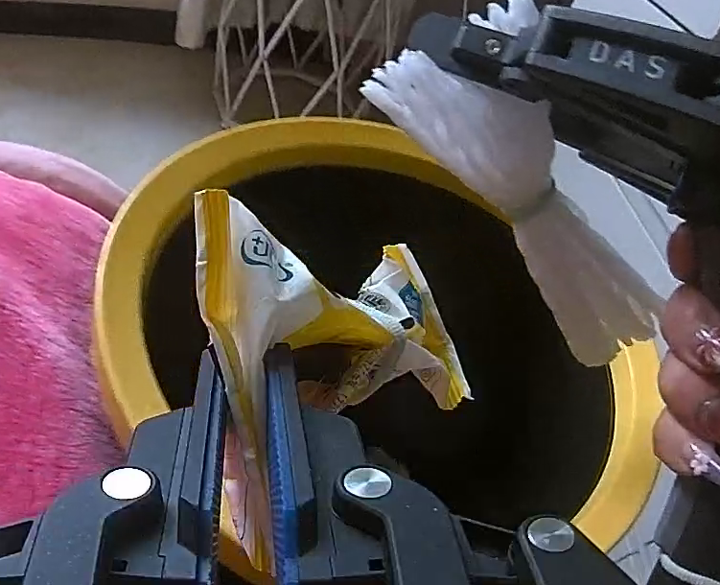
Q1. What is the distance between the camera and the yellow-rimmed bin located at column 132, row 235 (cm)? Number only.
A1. 23.6

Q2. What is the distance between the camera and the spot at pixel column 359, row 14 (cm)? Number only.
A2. 110.1

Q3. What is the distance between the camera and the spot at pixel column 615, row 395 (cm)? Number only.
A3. 28.0

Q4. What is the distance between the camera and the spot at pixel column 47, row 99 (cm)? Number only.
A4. 111.3

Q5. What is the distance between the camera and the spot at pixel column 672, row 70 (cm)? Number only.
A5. 11.2

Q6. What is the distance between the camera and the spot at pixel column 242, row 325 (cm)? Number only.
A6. 11.1

